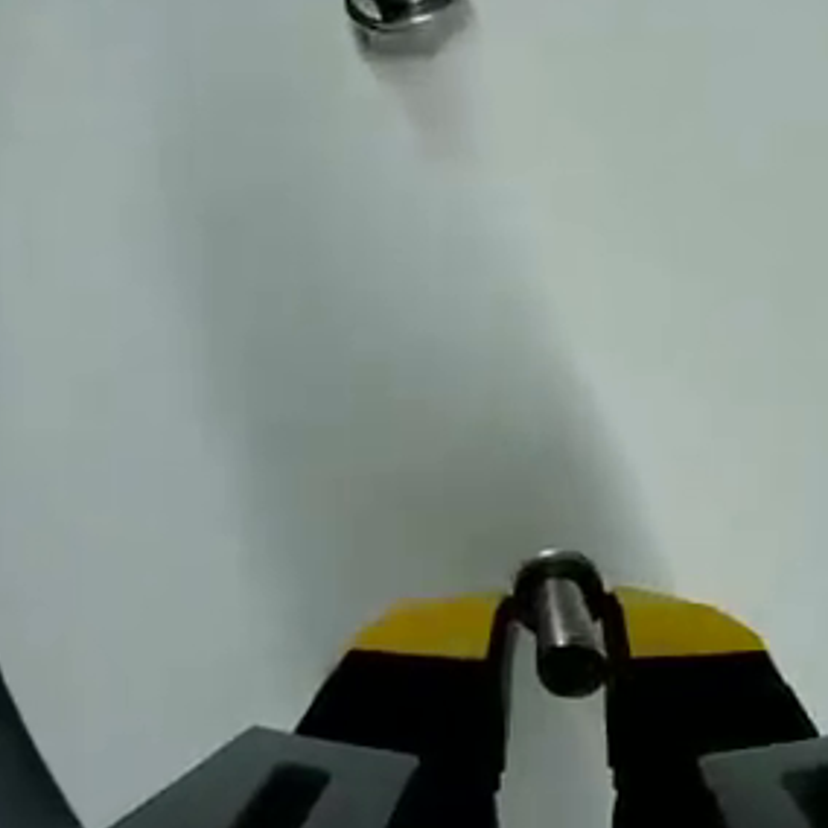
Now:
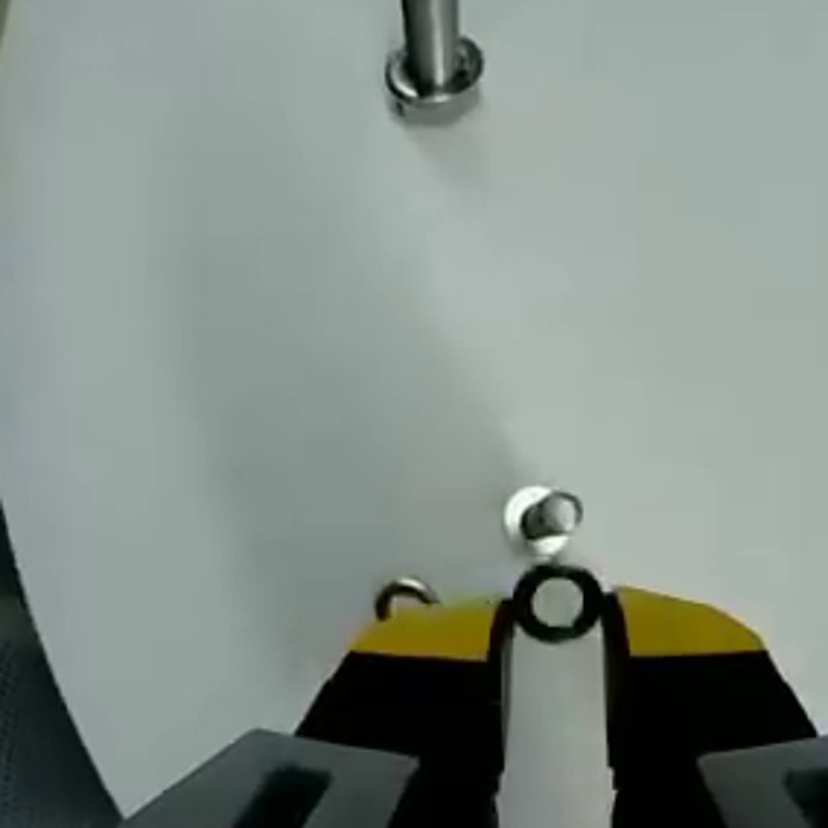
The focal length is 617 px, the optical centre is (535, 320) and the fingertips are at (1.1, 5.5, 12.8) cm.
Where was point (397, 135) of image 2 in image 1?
[366, 70]
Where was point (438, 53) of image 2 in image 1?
out of view
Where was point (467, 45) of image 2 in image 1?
out of view
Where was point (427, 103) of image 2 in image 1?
[400, 27]
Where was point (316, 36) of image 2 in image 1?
out of view
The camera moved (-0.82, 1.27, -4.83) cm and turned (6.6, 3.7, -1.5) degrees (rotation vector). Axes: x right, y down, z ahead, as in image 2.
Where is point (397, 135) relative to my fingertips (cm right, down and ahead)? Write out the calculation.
In image 1: (366, 70)
Lens distortion: too large to triangulate
Estimated depth ≈ 22.2 cm
Right of the camera ≈ -5.2 cm
Down from the camera ≈ -7.0 cm
Offset = (right, down, depth) - fingertips = (-5.2, -7.0, 22.2) - (1.1, 5.5, 12.8) = (-6.3, -12.5, 9.4) cm
Between the fingers? no
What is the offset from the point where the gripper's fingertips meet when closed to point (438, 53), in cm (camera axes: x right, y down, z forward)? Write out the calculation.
In image 1: out of view, so can't triangulate
Estimated depth ≈ 19.9 cm
Right of the camera ≈ -3.4 cm
Down from the camera ≈ -9.3 cm
Offset = (right, down, depth) - fingertips = (-3.4, -9.3, 19.9) - (1.1, 5.5, 12.8) = (-4.5, -14.8, 7.1) cm
Between the fingers? no
